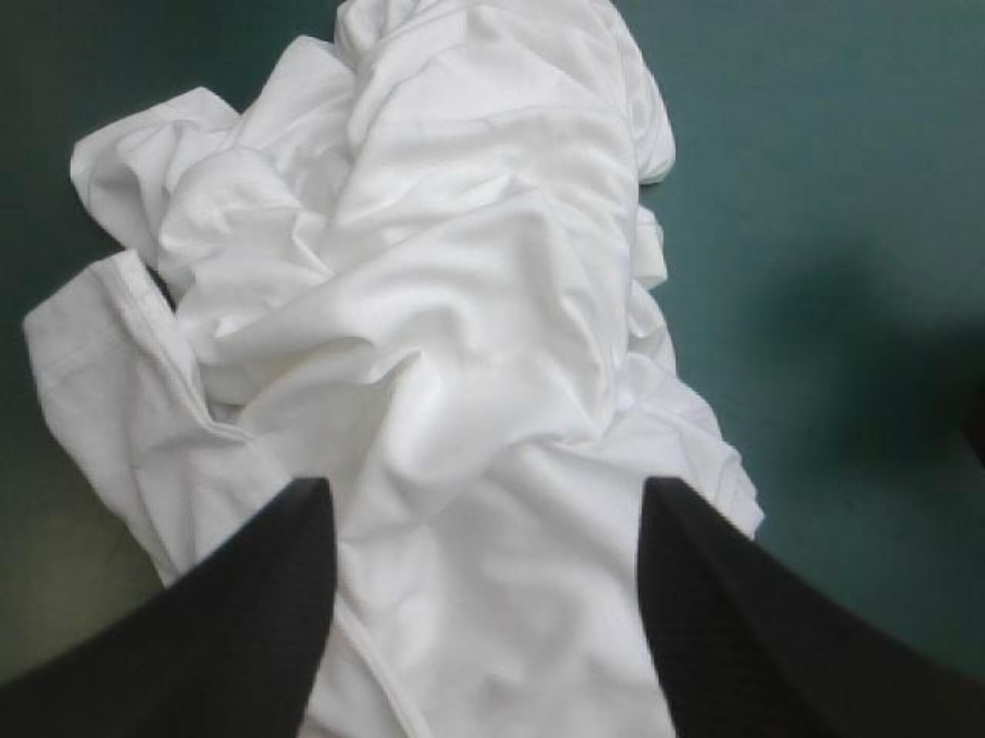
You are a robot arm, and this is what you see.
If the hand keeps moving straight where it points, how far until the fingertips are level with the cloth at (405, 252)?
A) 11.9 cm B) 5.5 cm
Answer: A
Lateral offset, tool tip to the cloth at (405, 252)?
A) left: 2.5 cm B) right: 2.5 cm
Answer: A
